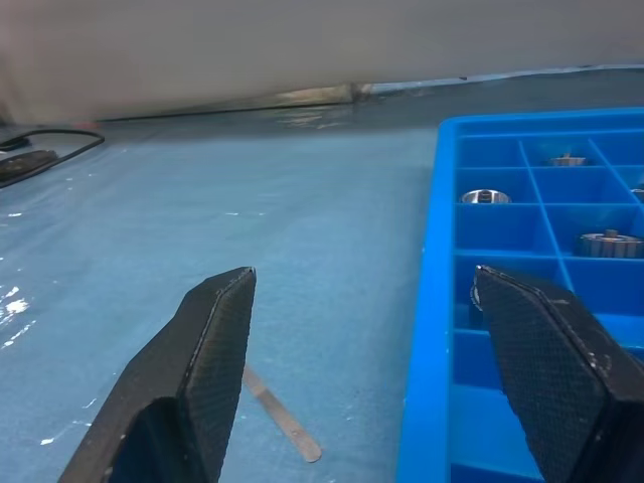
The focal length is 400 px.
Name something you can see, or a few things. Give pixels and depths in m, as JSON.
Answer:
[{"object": "thin metal strip", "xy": [283, 427], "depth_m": 0.180}]

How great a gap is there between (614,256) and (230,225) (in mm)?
282

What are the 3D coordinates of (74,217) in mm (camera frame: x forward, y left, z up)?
(431, 273, 28)

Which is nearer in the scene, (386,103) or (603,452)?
(603,452)

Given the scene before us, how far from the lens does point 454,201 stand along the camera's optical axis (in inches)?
9.14

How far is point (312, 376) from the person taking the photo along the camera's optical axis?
0.665 feet

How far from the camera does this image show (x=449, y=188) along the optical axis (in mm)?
241

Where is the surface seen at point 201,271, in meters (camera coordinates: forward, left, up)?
(0.304, 0.094, -0.021)

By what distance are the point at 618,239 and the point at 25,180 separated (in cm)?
70.0

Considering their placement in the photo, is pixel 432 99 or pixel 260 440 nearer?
pixel 260 440

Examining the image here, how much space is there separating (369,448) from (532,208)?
171mm

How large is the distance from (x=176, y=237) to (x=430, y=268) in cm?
25.2

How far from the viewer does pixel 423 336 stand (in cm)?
14.7

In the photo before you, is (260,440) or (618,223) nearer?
(260,440)

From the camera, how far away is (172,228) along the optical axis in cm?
37.2

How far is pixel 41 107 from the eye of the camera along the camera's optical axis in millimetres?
821

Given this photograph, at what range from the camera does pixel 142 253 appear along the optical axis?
341 mm

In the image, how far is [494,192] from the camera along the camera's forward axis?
27.9 cm
